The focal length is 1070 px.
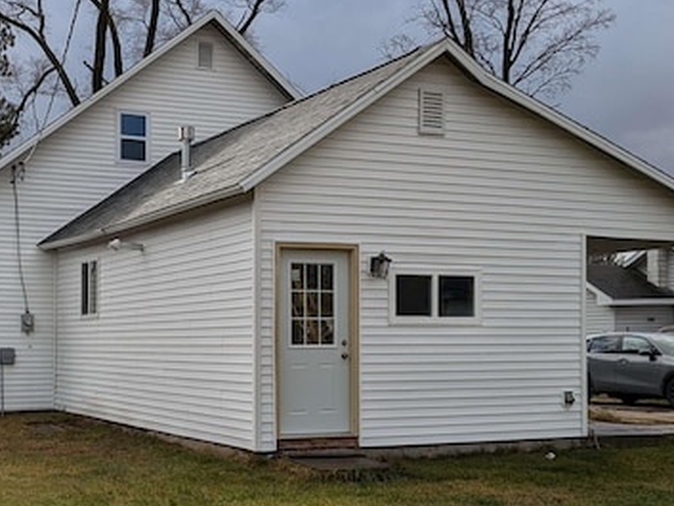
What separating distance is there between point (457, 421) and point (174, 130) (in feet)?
27.2

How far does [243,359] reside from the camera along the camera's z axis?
451 inches

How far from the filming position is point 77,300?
54.1 ft

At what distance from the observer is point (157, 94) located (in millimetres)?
18290

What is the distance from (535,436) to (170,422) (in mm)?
4382

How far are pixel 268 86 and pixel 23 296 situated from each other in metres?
5.74

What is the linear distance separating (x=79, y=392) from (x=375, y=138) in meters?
7.03

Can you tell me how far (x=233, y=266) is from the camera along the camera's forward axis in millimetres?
11685

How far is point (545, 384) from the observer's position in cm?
1320

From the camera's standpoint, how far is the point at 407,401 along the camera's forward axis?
40.0 ft

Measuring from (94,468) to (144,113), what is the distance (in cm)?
856

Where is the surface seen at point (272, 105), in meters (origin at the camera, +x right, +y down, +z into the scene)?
(-1.17, -2.65, 19.23)

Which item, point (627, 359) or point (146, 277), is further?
point (627, 359)

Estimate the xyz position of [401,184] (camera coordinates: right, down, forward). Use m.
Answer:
(0.73, -0.78, 12.29)

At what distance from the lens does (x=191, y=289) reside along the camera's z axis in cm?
1264

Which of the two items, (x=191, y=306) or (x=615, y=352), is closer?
(x=191, y=306)

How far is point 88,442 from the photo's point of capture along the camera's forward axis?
13.3m

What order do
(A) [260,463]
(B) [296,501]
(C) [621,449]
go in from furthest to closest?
1. (C) [621,449]
2. (A) [260,463]
3. (B) [296,501]

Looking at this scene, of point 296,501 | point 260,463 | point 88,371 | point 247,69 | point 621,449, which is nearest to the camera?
point 296,501

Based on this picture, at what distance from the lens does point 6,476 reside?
10.4 meters

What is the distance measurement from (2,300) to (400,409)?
307 inches

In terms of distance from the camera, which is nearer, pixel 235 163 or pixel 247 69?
pixel 235 163

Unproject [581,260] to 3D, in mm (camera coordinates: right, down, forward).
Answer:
(2956, 85, 13438)
